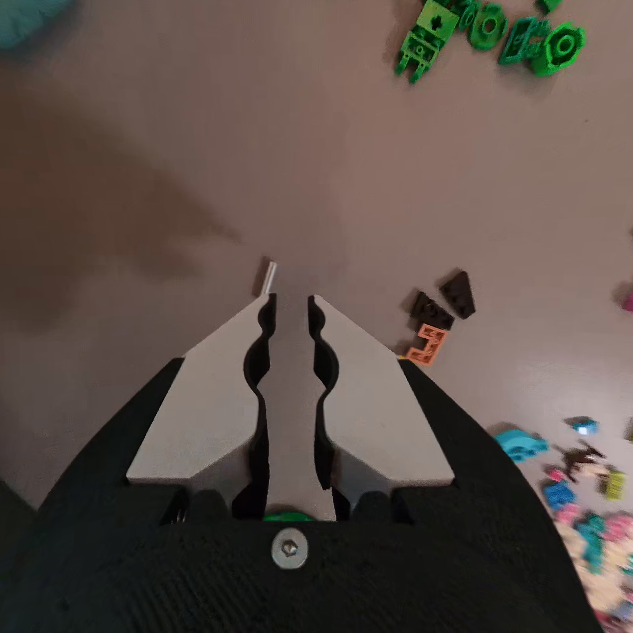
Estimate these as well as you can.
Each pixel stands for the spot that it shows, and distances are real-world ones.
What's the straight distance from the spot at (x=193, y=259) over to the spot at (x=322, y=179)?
82 millimetres.

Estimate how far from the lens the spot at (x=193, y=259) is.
176 millimetres.

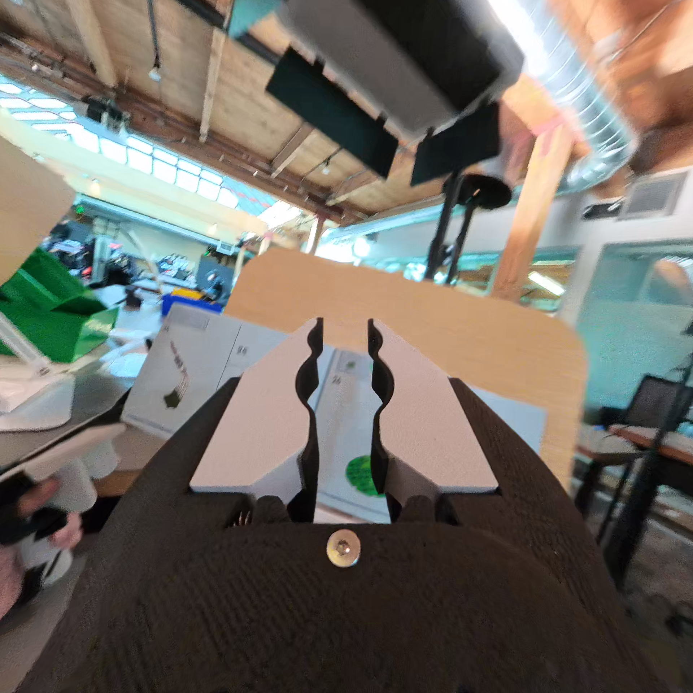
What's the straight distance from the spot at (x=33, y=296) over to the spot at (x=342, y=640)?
783 millimetres.

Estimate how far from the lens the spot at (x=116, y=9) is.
3038 millimetres.

